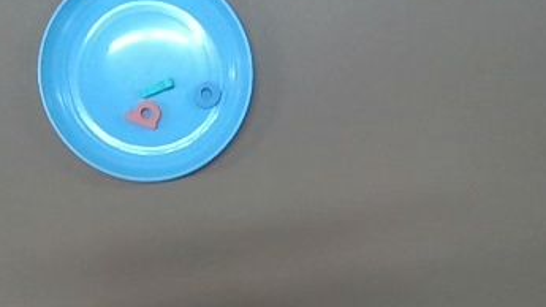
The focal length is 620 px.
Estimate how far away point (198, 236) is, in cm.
61.3
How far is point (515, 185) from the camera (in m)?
0.602
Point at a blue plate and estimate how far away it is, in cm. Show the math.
Position in the image: (95, 128)
Endpoints: (37, 73), (254, 73)
Apparent size = 254 - 37 = 217 px
Real size ≈ 20.2 cm
Depth = focal length * real size / apparent size = 620 * 20.2 / 217 = 57.7 cm
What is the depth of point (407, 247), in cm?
61.3
